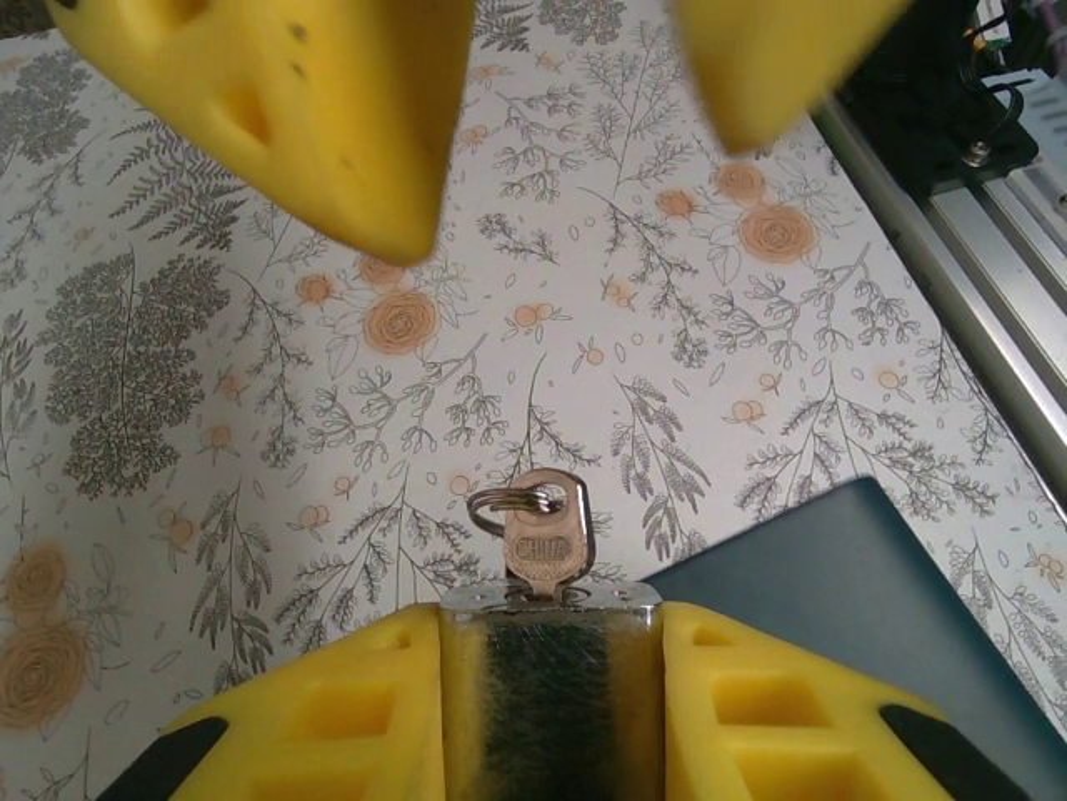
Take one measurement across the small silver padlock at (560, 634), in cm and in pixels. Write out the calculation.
Physical span ≈ 2.7 cm
Edges: (440, 634), (661, 634)
Span in the image = 661 − 440 = 221 px
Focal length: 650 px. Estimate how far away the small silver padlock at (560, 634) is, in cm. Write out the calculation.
Depth = focal length × physical span / span in the image = 650 × 2.7 / 221 = 7.9 cm
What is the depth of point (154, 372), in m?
0.34
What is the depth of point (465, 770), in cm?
7.9
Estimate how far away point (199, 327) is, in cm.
34.7
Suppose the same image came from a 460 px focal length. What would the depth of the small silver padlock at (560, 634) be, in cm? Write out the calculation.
Depth = focal length × physical span / span in the image = 460 × 2.7 / 221 = 5.6 cm
